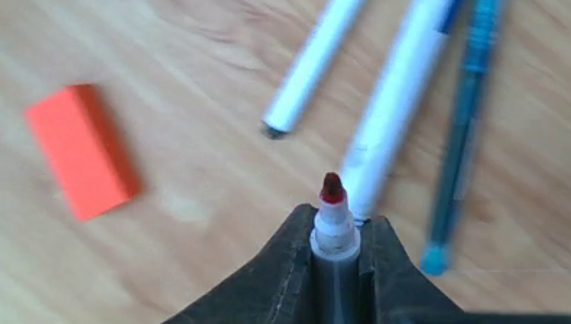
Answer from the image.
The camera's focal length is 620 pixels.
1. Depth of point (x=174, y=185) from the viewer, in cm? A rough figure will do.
Maybe 26 centimeters.
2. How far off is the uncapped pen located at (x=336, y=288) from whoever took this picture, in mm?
Depth: 116 millimeters.
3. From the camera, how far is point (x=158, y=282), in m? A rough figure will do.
I'd say 0.27 meters.
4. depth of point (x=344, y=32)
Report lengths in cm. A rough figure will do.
The depth is 22 centimeters.
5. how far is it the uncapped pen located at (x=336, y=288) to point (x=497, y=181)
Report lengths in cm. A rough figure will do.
I get 12 centimeters.
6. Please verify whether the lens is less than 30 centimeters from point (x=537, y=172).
Yes.
